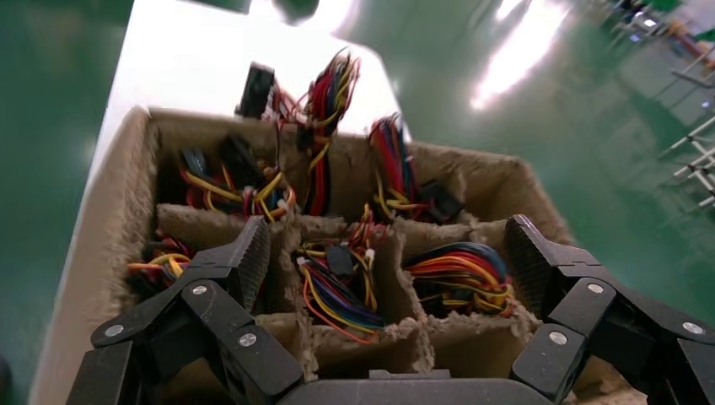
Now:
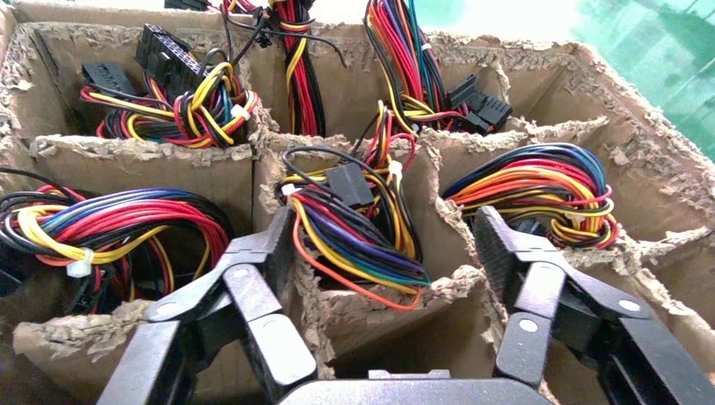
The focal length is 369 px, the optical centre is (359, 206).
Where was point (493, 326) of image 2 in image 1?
[420, 360]
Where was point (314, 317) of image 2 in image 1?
[309, 343]
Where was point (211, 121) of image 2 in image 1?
[264, 208]
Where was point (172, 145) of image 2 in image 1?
[235, 217]
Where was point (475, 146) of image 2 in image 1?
[431, 234]
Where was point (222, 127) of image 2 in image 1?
[269, 212]
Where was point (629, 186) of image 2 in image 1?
hidden
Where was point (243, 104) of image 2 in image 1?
[285, 198]
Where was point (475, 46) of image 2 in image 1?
[444, 158]
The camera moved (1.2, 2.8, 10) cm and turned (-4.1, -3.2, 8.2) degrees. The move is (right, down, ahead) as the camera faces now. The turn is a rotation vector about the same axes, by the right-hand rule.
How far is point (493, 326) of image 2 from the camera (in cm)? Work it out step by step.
Same point in image 1: (420, 360)
Lens distortion: small
Without the rotation = (420, 360) rotated by (4.1, 3.2, -8.2) degrees = (459, 320)
Shift in x = 459 - 493 = -34 px
Pixels from centre = 459 - 359 = 100 px
Depth = (focal length * move right - pixels from centre * move ahead) / shift = (369 * 1.2 - 100 * 10) / (-34) = (442.8 - 1000) / (-34) = -557.2 / (-34) = 16.4 cm
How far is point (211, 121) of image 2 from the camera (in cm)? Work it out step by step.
Same point in image 1: (264, 208)
Lens distortion: small
Without the rotation = (264, 208) rotated by (4.1, 3.2, -8.2) degrees = (285, 194)
Shift in x = 285 - 211 = 74 px
Pixels from centre = 285 - 359 = -74 px
Depth = (focal length * move right - pixels from centre * move ahead) / shift = (369 * 1.2 - (-74) * 10) / 74 = (442.8 - (-740)) / 74 = 1182.8 / 74 = 16.0 cm
